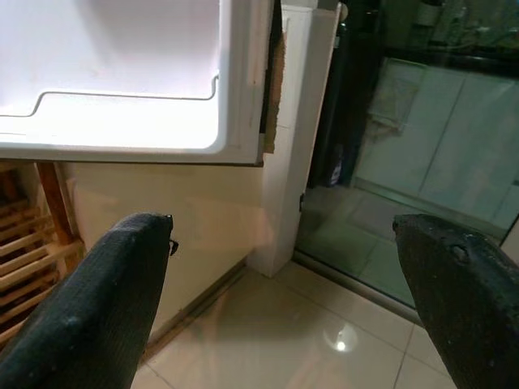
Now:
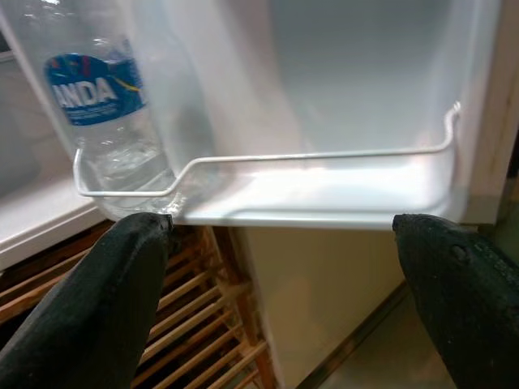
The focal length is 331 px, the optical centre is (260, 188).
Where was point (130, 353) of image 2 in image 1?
on the gripper
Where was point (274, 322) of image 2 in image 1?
hidden
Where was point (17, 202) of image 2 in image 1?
out of view
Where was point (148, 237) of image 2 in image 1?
on the gripper
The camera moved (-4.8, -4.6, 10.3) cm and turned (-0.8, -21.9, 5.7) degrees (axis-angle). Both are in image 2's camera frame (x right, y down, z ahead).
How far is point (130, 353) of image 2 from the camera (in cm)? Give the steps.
In image 1: it moves with the camera, so can't triangulate
Depth ≈ 7.0 cm
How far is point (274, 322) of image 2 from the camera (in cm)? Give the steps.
In image 1: hidden, so can't triangulate
Depth ≈ 59.0 cm
